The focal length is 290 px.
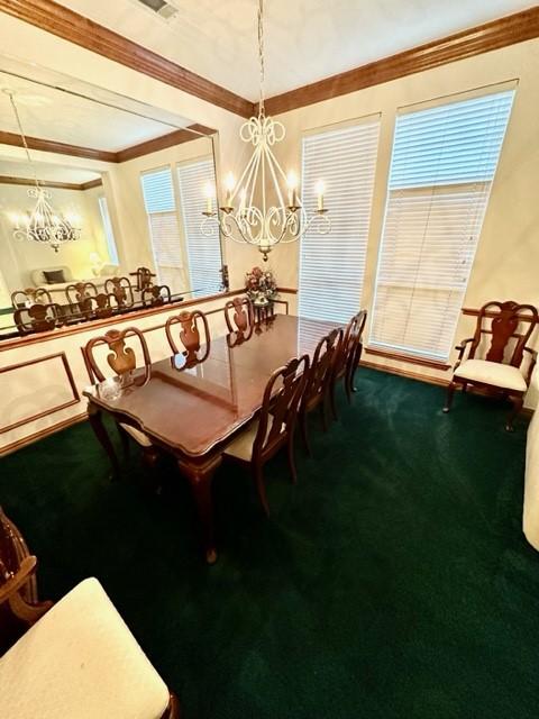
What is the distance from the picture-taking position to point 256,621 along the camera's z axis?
1.24 meters

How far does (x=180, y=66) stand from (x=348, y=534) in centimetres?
378

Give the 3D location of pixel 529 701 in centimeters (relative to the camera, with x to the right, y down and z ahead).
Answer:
(92, 121, 103)

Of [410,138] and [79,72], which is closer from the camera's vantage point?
[79,72]

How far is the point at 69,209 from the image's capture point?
2441 mm

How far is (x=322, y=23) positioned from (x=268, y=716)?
3769mm

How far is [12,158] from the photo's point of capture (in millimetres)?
2084

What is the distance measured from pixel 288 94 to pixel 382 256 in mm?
1965

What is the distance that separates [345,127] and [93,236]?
103 inches

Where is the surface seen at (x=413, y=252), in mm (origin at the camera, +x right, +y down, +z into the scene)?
(1423, -1057, 2863)

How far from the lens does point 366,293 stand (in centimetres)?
323

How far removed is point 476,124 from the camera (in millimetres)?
2322

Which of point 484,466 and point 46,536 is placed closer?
point 46,536

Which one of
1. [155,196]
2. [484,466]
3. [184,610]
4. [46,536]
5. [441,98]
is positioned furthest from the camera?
[155,196]

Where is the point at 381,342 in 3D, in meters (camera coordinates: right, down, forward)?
(1.29, -0.20, 3.36)

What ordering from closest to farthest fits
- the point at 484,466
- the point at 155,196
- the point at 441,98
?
the point at 484,466 < the point at 441,98 < the point at 155,196

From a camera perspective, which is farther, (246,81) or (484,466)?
(246,81)

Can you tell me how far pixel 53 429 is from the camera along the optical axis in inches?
95.1

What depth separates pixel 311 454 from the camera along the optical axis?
2.13 meters

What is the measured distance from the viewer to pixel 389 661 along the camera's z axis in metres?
1.12

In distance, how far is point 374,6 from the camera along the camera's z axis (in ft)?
6.25

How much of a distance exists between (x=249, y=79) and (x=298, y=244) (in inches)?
61.5

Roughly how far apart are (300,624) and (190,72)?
13.1 feet
